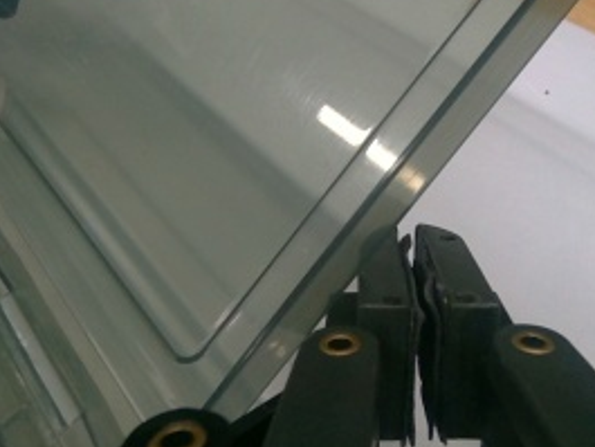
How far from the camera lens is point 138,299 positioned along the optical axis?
13.9 centimetres

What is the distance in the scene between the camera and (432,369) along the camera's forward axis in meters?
0.076

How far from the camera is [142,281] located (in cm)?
14.3

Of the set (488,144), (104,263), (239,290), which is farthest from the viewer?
(488,144)

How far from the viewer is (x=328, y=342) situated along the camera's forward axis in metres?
0.070

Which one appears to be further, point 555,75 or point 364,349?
point 555,75

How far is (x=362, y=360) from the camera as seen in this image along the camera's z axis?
0.065 metres

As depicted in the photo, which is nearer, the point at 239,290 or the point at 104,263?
the point at 239,290

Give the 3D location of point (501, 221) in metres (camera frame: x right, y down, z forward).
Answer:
(0.068, -0.001, 0.155)

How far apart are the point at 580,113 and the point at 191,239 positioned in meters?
0.152

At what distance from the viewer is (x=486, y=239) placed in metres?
0.152

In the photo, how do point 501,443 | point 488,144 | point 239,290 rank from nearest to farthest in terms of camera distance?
point 501,443 → point 239,290 → point 488,144

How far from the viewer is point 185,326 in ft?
0.418

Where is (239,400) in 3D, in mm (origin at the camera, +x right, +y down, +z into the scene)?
(-12, 37, 104)

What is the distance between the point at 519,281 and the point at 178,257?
102 millimetres

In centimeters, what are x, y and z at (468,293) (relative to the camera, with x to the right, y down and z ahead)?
(2.8, 1.1, 7.6)

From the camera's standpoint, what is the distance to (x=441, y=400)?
0.245ft

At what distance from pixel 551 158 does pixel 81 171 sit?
0.543 ft

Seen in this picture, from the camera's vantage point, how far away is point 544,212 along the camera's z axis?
6.08 inches

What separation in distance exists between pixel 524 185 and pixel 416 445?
0.314 feet

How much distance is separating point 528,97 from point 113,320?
0.169 metres

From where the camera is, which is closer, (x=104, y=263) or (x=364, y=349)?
(x=364, y=349)
